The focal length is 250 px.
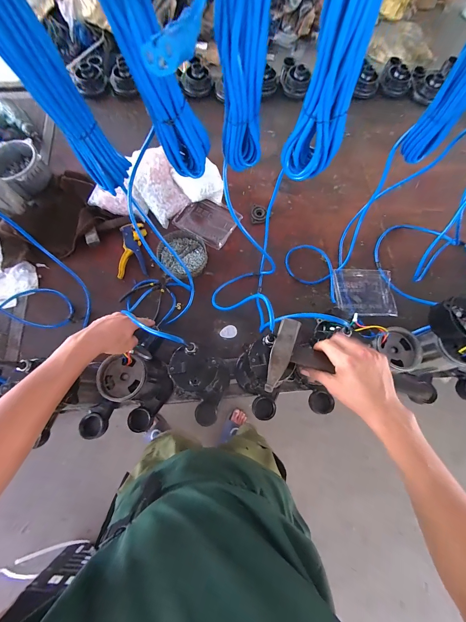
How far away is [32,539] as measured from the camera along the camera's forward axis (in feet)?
4.118

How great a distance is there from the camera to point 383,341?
0.536m

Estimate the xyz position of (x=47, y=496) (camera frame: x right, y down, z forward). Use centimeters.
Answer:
(-97.0, 96.5, 133.0)

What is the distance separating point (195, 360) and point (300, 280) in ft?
1.457

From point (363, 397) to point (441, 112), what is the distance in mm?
456

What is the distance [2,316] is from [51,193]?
1.319ft

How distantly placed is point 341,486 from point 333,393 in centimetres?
111.1

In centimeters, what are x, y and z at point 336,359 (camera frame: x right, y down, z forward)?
(15.1, 7.0, 37.2)

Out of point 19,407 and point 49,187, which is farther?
point 49,187

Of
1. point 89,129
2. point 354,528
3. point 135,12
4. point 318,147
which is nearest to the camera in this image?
point 135,12

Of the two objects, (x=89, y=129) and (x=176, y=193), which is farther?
(x=176, y=193)

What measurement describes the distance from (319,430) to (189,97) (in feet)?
5.201

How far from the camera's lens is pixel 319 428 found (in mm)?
1296

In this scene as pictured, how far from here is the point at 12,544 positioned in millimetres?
1215

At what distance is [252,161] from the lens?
442 millimetres

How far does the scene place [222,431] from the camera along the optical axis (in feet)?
4.378

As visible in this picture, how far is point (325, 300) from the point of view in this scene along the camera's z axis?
744 mm

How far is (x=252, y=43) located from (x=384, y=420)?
18.72 inches

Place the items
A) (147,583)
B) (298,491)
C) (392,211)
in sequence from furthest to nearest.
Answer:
1. (298,491)
2. (392,211)
3. (147,583)

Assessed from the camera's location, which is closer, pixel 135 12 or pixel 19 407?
pixel 135 12

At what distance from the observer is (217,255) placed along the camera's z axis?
763 mm

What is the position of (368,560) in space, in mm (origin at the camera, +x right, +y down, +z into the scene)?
(546, 1006, 1029)

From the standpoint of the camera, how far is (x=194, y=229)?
81.1 centimetres
